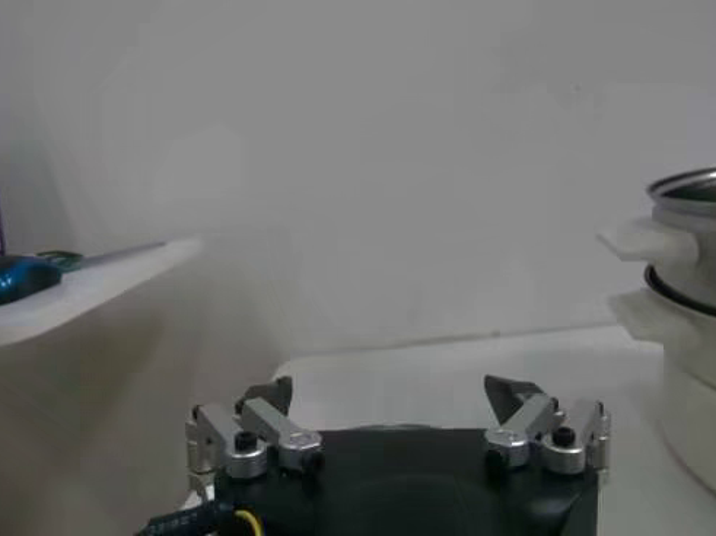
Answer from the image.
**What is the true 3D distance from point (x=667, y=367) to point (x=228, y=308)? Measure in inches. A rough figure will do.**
23 in.

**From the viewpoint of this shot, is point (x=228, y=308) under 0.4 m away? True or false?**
False.

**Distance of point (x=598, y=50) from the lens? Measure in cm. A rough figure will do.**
60 cm.

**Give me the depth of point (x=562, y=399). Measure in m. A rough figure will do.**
0.50 m.

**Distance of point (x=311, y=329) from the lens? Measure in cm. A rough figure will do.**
74 cm.

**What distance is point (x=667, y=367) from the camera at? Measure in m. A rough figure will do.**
0.38 m.

